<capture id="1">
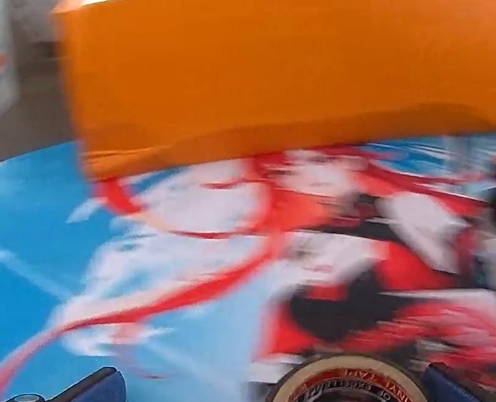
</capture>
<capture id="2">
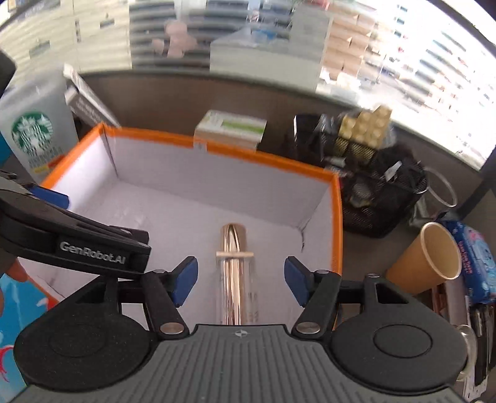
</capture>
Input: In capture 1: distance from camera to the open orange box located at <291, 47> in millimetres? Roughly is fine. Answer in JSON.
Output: {"answer_mm": 227}
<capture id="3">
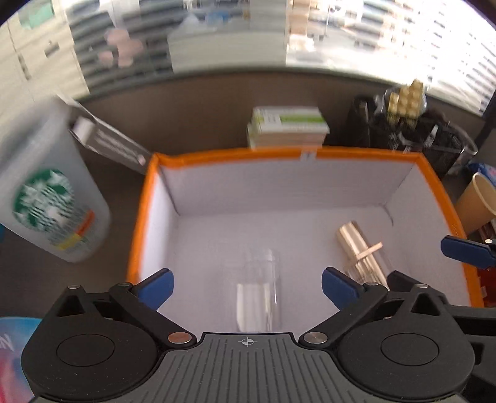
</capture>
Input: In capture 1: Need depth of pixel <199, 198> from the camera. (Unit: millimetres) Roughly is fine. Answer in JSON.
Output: {"answer_mm": 239}
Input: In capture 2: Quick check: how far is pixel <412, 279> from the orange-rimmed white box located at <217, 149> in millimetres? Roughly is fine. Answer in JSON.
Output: {"answer_mm": 268}
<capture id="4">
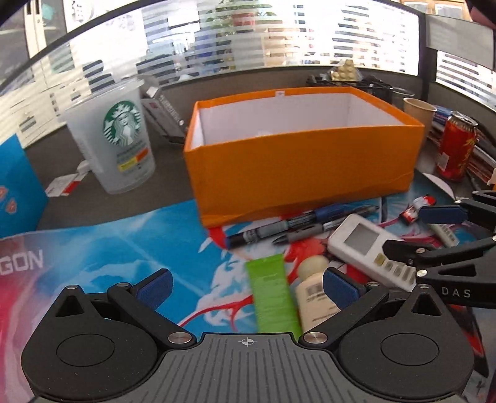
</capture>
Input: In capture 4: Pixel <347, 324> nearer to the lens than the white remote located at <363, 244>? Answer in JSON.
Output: {"answer": true}
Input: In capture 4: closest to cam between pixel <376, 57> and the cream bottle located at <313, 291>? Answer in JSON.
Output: {"answer": "cream bottle located at <313, 291>"}
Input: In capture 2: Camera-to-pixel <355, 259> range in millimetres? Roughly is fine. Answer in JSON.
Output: {"answer_mm": 278}
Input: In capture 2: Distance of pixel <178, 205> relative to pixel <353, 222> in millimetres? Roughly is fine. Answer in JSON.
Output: {"answer_mm": 244}
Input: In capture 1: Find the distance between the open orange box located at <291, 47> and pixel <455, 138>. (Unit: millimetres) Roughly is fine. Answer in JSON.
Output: {"answer_mm": 133}
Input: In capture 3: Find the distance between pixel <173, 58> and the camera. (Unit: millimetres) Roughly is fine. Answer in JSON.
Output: {"answer_mm": 227}
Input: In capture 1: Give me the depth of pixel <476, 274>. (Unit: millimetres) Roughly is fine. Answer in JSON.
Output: {"answer_mm": 186}
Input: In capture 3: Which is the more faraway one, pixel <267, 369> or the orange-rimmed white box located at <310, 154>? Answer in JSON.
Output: {"answer": "orange-rimmed white box located at <310, 154>"}
